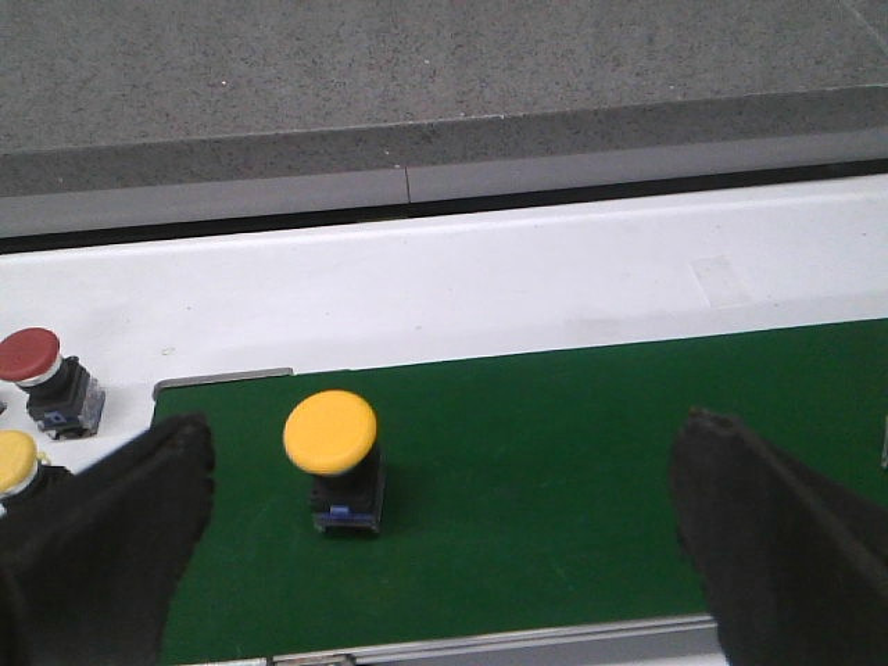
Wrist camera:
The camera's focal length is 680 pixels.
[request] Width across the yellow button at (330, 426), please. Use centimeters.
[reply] 3.8cm.
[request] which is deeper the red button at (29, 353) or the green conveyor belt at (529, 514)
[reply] The red button.
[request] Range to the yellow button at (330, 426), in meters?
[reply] 0.288m.
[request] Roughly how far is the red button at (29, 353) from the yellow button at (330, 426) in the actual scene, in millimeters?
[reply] 221mm.
